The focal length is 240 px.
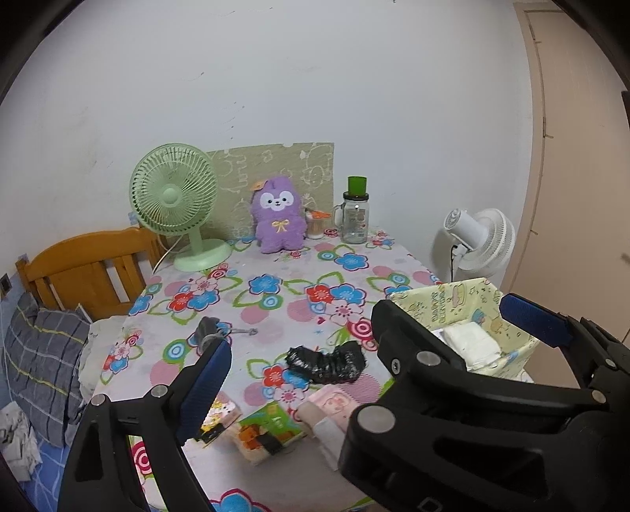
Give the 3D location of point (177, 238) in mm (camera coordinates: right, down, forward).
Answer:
(-456, -120, 692)

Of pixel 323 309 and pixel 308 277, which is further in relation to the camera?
pixel 308 277

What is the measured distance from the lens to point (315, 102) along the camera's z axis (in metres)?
0.58

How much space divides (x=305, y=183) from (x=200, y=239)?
35.6cm

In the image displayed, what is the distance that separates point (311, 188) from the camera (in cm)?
72.1

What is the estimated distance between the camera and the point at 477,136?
71.7 cm

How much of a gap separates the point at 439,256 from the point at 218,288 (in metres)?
0.90

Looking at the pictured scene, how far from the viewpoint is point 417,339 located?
7.4 cm

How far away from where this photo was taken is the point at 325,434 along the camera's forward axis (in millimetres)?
228

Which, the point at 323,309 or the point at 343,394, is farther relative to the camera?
the point at 323,309

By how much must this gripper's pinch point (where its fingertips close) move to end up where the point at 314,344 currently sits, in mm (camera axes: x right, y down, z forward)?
(-5, 73, 238)

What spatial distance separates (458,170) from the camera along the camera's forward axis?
0.78m

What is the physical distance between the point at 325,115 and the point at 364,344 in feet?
2.09

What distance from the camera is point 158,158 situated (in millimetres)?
382

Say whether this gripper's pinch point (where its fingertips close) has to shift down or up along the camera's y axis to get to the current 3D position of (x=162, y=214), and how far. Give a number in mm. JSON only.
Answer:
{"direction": "up", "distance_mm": 167}

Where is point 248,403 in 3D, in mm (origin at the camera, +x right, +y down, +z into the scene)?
(-90, 167, 276)

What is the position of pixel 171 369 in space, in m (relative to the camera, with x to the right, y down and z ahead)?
(-0.228, 0.148, 0.309)

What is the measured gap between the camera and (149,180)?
39.5 cm

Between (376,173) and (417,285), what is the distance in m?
0.43

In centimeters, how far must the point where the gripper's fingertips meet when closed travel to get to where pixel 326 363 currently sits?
18.8

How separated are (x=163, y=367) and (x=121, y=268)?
1.914 feet

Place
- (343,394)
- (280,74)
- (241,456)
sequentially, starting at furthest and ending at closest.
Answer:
(280,74) → (343,394) → (241,456)

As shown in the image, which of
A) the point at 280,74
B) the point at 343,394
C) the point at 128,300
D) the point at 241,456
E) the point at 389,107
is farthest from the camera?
the point at 128,300

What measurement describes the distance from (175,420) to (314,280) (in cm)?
46.8

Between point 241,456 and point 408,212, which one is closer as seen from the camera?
point 241,456

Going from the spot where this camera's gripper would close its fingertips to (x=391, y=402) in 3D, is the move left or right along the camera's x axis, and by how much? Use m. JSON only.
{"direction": "right", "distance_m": 0.018}

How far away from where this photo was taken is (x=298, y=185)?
0.71 m
